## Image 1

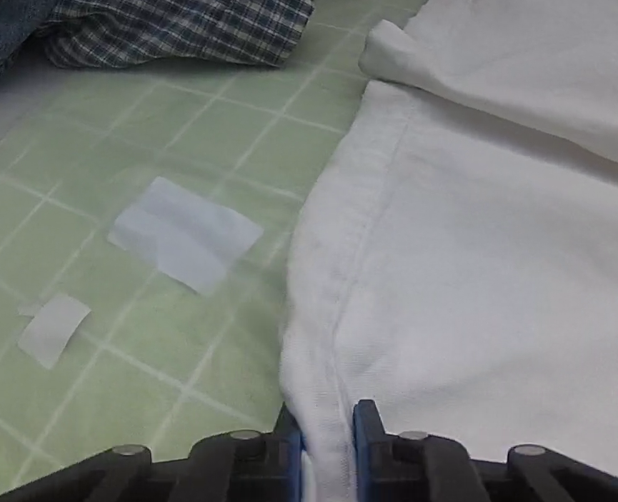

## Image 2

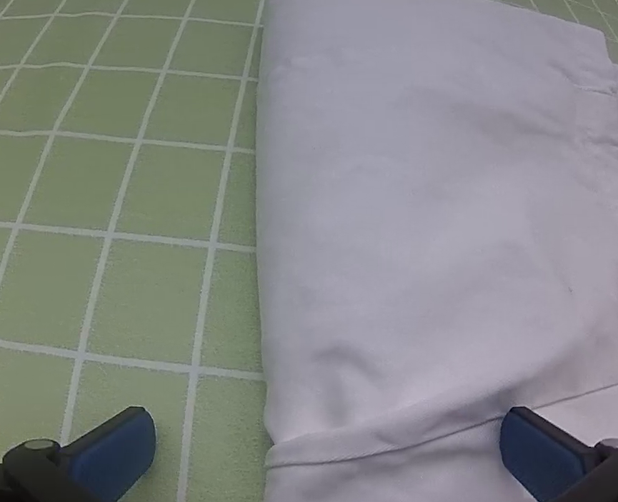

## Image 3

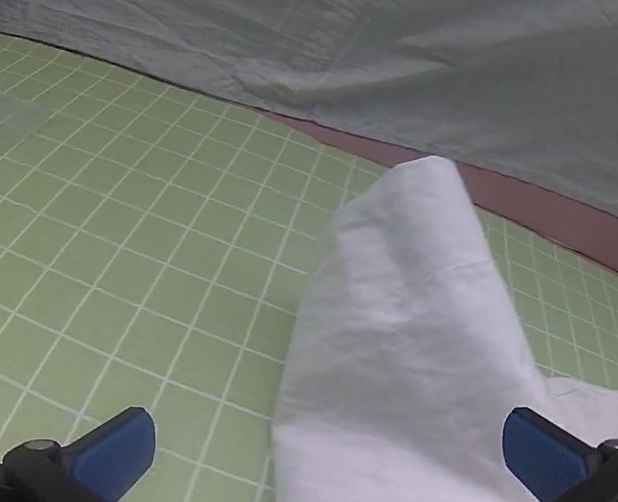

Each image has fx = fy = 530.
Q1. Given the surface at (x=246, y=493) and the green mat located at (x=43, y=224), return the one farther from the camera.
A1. green mat located at (x=43, y=224)

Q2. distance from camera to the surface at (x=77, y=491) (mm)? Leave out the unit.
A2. 75

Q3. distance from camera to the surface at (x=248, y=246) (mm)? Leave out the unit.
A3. 436

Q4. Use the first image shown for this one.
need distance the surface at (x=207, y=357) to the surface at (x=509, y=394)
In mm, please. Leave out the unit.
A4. 104

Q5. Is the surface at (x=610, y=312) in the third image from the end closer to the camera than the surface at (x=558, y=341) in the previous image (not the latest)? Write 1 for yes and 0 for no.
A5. 0

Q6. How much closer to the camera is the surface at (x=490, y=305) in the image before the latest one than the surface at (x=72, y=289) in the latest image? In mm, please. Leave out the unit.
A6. 193

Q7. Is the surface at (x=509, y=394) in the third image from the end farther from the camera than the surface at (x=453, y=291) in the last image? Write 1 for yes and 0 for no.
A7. 0

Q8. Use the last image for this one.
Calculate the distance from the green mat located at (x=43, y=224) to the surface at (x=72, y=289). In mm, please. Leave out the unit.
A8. 71

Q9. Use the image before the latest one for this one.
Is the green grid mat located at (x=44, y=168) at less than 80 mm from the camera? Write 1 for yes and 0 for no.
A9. 0

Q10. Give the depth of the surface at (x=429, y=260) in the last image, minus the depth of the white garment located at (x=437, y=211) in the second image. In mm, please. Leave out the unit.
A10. 101

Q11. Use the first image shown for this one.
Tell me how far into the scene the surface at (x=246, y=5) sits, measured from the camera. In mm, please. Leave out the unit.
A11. 260

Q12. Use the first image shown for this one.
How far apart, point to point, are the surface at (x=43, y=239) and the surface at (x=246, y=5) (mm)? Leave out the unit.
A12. 156

